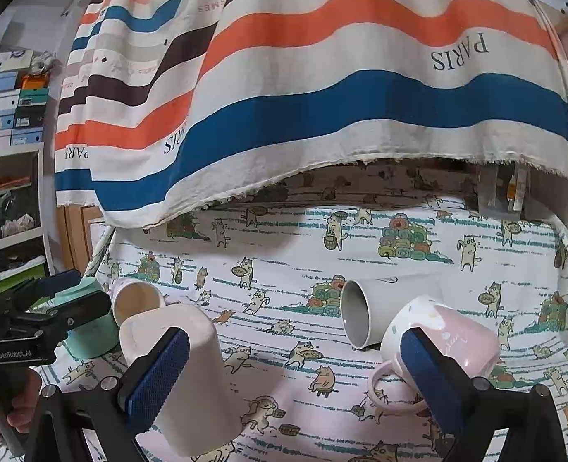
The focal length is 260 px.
Q1. At which pixel can you see the mint cup, and how far away, in mm? Write "unknown" for anything that's not in the picture.
A1. [89, 326], 233mm

Q2. Could you estimate how far the pink mug is from the camera (mm)? Write "unknown" for anything that's not in the picture.
A2. 149mm.

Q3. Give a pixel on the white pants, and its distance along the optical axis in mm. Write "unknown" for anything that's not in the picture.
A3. unknown

Q4. How far back from the lens is the grey cup (mm)? Write "unknown" for anything that's not in the picture.
A4. 238mm.

